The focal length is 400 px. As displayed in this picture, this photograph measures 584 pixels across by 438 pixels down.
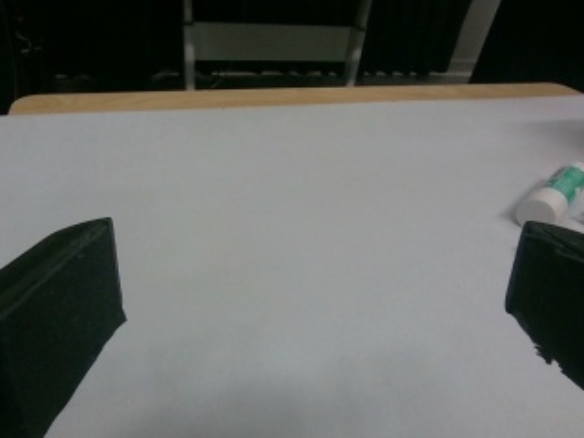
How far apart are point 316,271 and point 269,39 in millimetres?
1680

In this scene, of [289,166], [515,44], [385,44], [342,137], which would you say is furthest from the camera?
[385,44]

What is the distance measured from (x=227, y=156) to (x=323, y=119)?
4.97 inches

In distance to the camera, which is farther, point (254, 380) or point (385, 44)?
point (385, 44)

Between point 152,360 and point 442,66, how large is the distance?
2.81 meters

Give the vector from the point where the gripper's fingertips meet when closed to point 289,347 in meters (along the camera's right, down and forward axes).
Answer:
(-0.006, 0.053, 0.075)

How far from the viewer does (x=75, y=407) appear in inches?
6.01

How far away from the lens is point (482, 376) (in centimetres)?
19.0

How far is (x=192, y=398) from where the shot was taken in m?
0.16

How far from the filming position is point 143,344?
7.04 inches

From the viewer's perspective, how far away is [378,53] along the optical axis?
93.24 inches

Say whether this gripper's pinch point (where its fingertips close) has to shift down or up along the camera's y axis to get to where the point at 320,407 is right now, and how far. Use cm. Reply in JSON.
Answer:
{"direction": "down", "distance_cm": 7.2}

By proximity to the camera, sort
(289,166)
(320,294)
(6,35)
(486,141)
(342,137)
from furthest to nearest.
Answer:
(6,35), (486,141), (342,137), (289,166), (320,294)

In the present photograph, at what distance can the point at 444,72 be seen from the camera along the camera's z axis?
259.5cm

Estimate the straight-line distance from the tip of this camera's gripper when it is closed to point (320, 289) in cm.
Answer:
11.1

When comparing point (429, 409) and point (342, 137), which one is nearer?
point (429, 409)

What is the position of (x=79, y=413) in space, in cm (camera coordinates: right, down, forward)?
(-8.4, 7.6, 15.1)

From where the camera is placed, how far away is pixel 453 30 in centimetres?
242.1

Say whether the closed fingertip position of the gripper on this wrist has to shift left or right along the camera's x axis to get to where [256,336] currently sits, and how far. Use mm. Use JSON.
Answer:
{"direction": "left", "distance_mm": 22}

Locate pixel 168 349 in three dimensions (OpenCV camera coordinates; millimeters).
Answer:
(-56, 60, 178)

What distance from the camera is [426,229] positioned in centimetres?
27.6

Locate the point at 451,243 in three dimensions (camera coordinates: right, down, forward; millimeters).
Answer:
(105, 16, 266)

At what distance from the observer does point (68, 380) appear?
70mm

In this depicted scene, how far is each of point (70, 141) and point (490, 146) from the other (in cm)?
38.0

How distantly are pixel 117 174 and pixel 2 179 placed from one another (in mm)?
74

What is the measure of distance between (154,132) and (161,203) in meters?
0.10

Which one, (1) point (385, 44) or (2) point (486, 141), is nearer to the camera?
(2) point (486, 141)
